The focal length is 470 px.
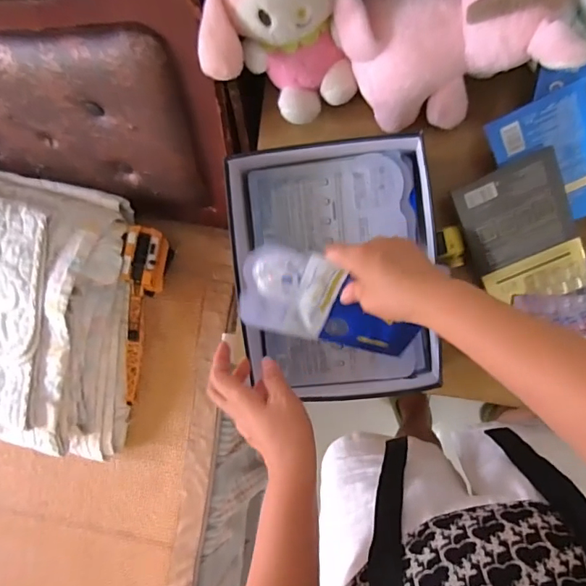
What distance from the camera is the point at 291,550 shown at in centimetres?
38.3

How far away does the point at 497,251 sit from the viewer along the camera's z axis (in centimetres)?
57.5

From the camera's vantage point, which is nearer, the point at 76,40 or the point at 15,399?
the point at 76,40

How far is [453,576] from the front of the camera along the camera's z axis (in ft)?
1.092

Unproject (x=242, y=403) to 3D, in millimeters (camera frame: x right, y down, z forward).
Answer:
(-46, 105, 437)

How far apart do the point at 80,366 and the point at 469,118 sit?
68.3 cm

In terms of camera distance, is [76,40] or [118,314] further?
[118,314]

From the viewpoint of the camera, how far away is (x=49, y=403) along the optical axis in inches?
28.88

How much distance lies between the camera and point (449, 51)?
1.694ft

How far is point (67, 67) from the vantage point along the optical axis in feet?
1.953

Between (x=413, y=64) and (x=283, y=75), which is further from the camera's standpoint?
(x=283, y=75)

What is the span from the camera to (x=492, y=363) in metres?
0.348

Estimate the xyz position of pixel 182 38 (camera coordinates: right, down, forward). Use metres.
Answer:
(-0.114, -0.270, 0.546)

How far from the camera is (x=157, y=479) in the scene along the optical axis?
2.700ft

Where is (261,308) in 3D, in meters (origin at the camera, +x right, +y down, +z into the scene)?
(-0.032, 0.019, 0.515)

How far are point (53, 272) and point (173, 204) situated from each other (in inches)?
7.87

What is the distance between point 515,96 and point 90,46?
19.83 inches

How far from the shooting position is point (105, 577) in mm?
870

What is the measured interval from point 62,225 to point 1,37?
9.01 inches

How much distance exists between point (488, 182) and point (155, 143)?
17.17 inches

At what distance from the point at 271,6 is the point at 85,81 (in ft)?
0.827

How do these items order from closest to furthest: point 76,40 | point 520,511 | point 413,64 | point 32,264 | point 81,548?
point 520,511, point 413,64, point 76,40, point 32,264, point 81,548

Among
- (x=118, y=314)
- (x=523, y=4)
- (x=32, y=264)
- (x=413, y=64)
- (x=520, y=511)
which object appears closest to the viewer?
(x=520, y=511)
